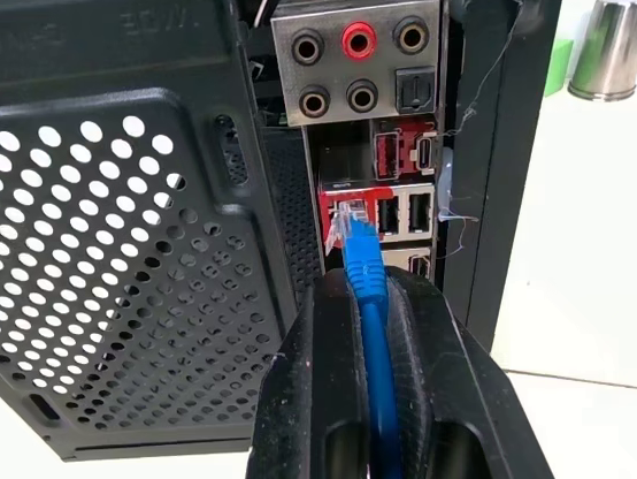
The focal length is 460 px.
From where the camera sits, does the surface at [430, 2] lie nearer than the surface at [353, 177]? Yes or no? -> Yes
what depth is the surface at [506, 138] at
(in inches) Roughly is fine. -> 4 inches
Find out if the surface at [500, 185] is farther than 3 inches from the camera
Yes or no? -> Yes
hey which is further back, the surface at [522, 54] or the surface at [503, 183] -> The surface at [503, 183]
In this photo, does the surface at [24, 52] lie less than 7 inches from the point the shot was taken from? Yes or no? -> Yes
